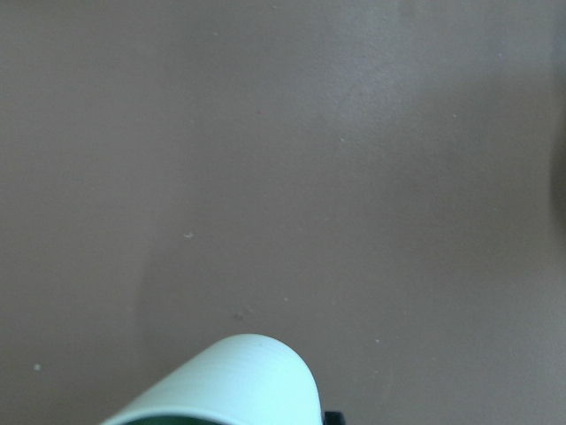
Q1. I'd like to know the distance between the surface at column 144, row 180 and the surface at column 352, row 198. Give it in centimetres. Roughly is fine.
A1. Best guess: 11 cm.

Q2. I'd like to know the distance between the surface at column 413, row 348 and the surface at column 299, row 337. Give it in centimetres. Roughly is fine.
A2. Best guess: 5 cm.

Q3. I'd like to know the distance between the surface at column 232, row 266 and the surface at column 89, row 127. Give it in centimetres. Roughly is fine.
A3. Best guess: 10 cm.

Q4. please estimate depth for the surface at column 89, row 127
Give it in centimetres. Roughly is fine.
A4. Maybe 21 cm.

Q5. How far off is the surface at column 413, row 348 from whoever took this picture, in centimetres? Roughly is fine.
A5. Close to 19 cm.

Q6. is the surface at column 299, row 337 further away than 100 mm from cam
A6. Yes

